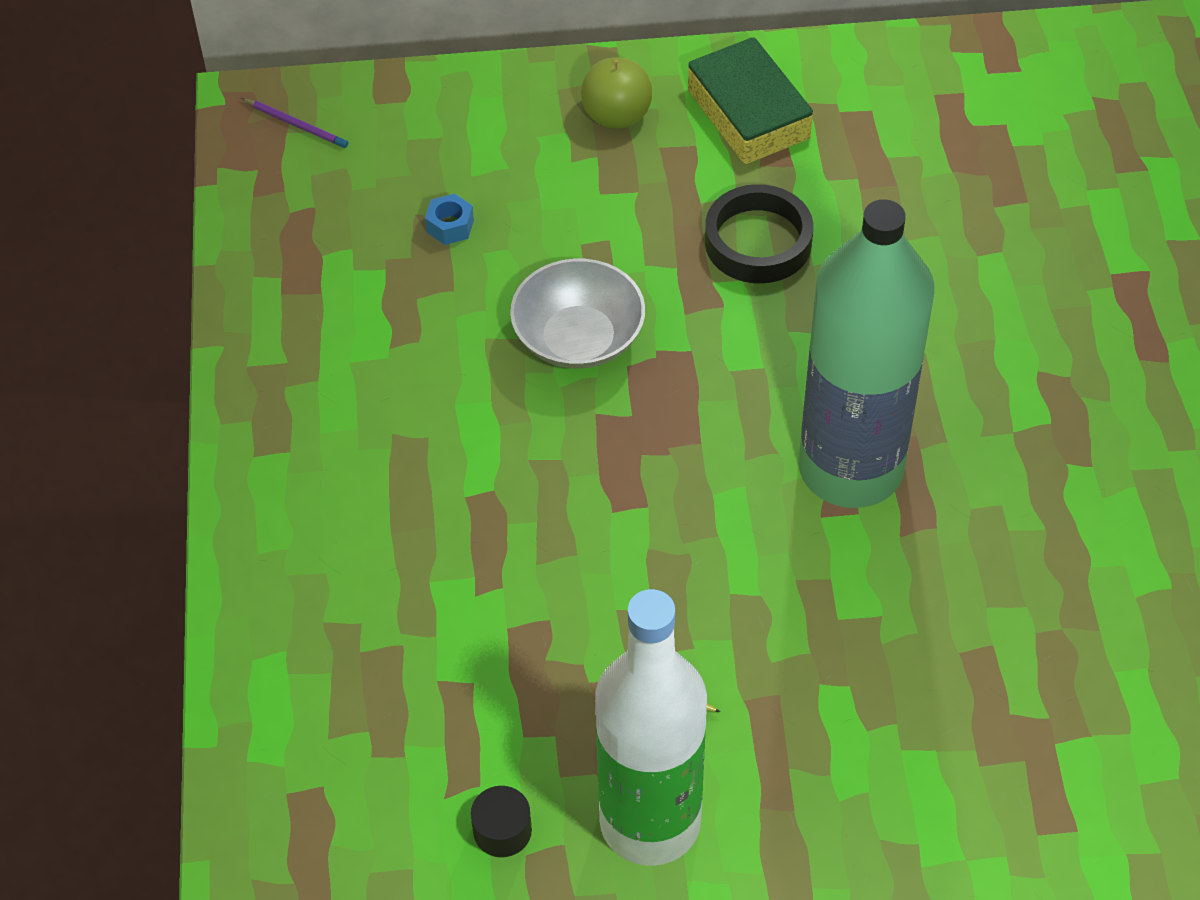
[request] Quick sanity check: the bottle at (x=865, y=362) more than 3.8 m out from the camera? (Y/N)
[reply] N
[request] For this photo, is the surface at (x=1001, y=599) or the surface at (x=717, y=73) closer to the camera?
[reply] It looks like the surface at (x=1001, y=599) is nearer.
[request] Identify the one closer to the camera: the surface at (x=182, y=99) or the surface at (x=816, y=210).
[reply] The surface at (x=816, y=210), it seems.
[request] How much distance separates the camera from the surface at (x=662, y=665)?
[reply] Roughly 1.44 m from the viewpoint.
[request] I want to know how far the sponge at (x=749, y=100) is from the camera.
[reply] That's 2.03 m.
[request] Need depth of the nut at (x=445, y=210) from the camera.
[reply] The nut at (x=445, y=210) sits about 2.00 m away.
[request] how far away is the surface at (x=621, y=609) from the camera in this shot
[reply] It's 1.76 m away.
